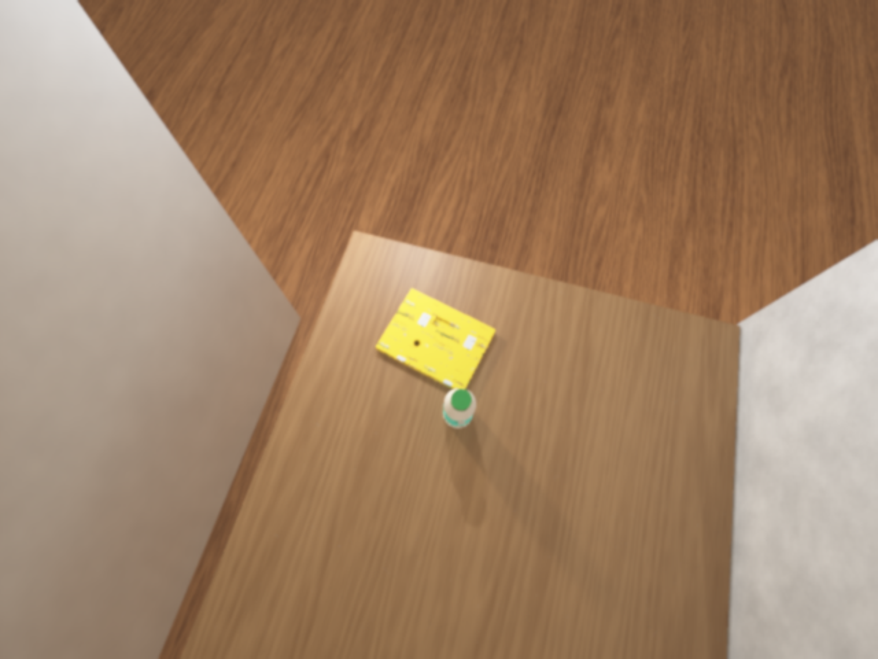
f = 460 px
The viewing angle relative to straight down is 21 degrees.
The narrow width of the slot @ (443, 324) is 18mm.
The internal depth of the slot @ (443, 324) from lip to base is 6mm.
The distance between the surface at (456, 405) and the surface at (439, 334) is 170mm.
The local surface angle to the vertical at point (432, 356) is 90 degrees.
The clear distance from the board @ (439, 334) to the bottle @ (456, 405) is 9mm.
